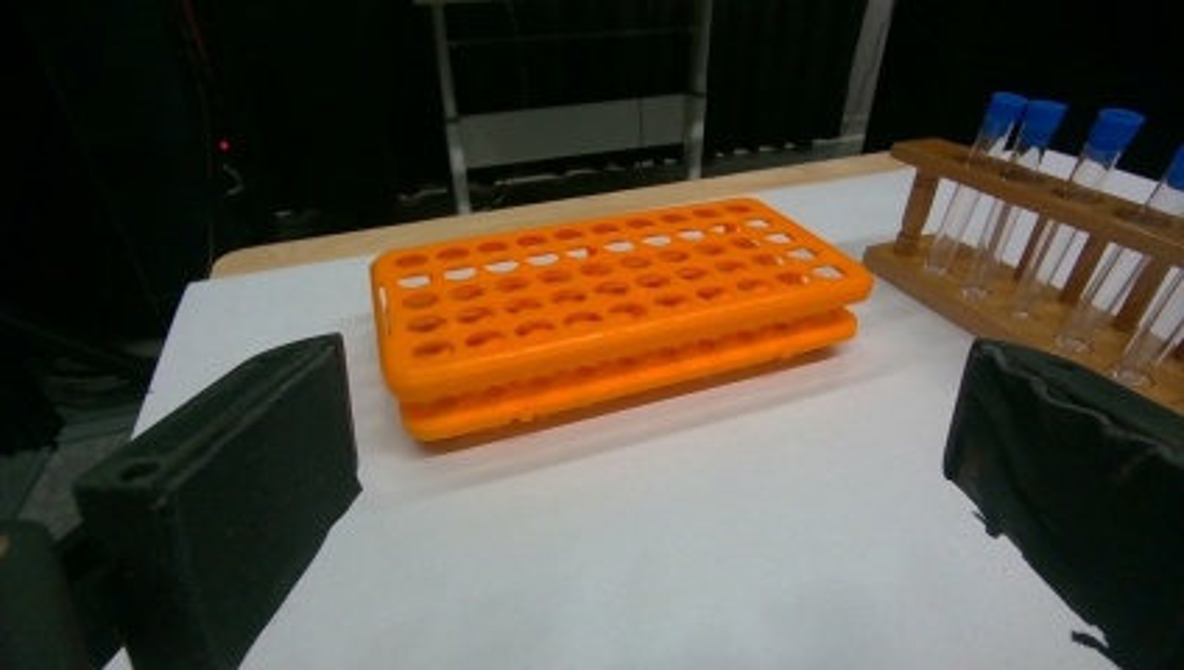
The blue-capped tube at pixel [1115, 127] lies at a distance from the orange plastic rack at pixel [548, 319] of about 26.6 cm.
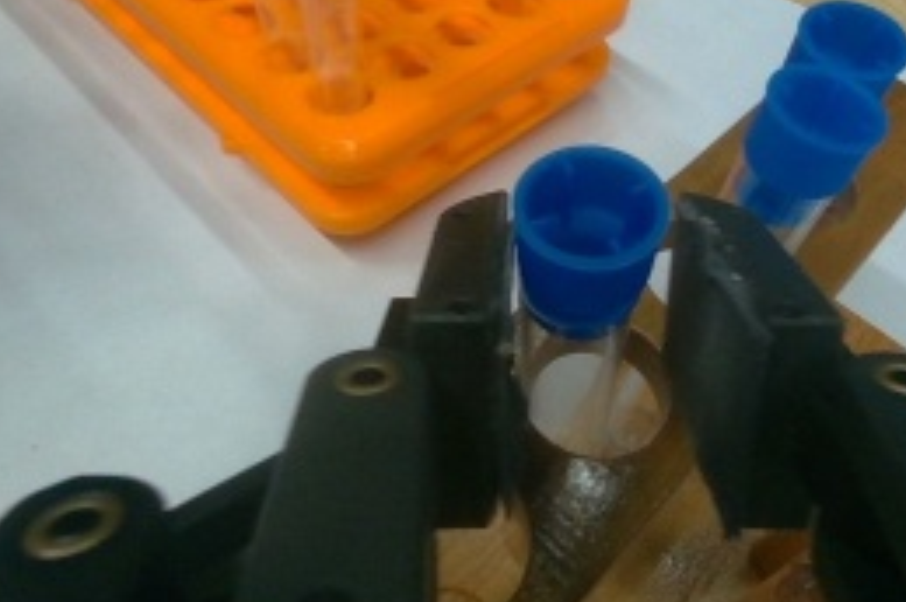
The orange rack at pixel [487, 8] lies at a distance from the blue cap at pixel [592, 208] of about 16.8 cm.
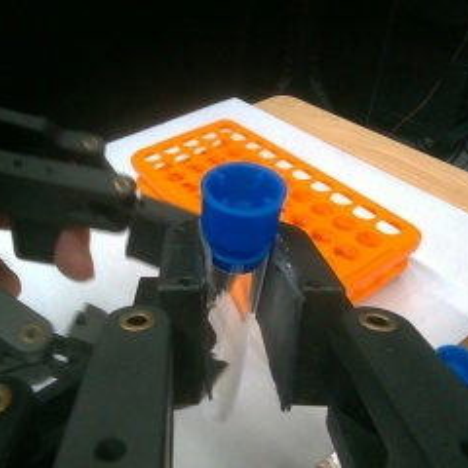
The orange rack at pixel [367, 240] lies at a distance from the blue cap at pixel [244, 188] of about 26.5 cm.
